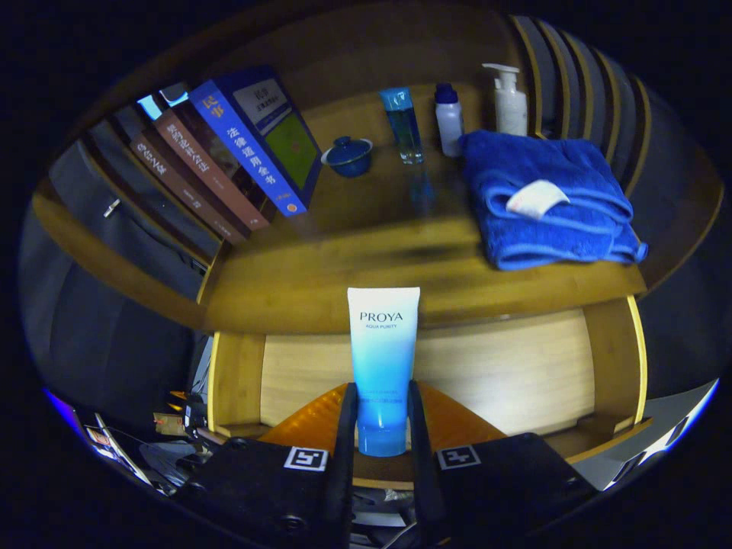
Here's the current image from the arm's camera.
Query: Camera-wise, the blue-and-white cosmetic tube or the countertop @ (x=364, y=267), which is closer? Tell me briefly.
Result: The blue-and-white cosmetic tube, it seems.
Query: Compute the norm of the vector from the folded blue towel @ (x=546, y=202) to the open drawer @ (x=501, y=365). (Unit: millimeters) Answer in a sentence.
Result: I get 208 mm.
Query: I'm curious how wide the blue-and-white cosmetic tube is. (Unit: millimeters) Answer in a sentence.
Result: I'd put it at 36 mm.
